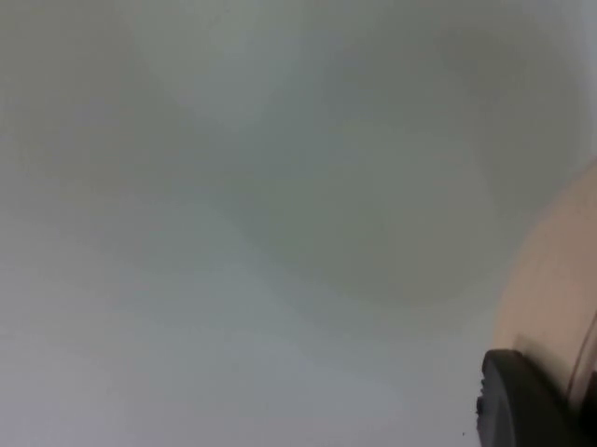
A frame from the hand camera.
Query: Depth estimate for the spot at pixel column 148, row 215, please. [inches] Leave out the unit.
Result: 8.6
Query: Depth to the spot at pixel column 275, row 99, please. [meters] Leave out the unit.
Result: 0.217
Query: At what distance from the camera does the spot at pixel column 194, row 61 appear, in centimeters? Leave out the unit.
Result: 20.8
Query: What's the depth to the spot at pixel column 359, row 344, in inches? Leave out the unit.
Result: 9.7
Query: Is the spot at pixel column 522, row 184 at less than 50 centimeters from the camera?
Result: yes
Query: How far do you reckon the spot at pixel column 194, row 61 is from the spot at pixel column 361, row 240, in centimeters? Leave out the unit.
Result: 9.5
